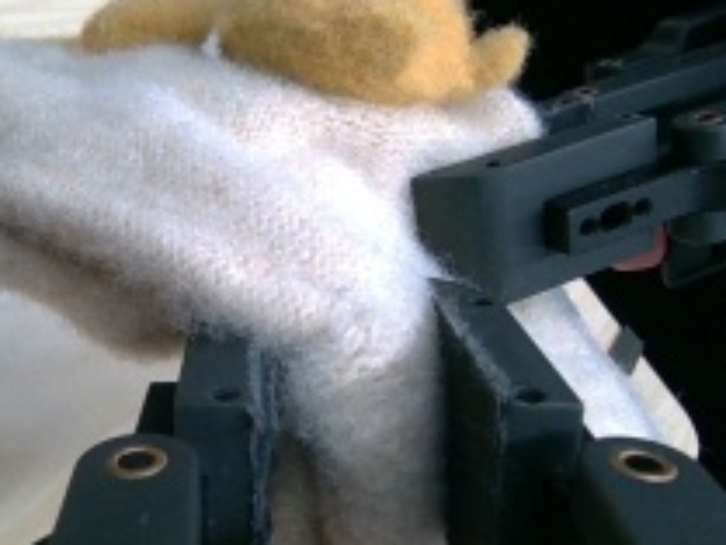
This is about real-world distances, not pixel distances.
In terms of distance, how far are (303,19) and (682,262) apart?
10.4 cm

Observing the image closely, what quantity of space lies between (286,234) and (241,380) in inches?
0.71

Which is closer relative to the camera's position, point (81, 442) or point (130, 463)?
point (130, 463)

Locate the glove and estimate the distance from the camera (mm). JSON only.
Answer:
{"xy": [116, 206], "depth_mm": 78}

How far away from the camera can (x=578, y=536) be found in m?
0.072

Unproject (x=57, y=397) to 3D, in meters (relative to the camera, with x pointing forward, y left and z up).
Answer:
(0.258, 0.110, -0.045)

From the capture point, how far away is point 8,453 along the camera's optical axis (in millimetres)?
237

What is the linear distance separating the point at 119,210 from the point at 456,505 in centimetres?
5.0

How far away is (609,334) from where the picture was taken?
539 mm

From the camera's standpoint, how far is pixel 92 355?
27.5 cm

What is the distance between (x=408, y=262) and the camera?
4.38 inches

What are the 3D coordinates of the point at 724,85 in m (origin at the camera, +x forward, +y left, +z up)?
(0.163, -0.073, 0.038)

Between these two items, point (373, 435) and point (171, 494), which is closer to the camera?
point (171, 494)

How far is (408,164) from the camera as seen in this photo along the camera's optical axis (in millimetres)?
133

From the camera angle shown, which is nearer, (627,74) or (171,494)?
(171,494)

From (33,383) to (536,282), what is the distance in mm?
196

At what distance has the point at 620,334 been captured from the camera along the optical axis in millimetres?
548

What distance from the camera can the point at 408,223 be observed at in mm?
117
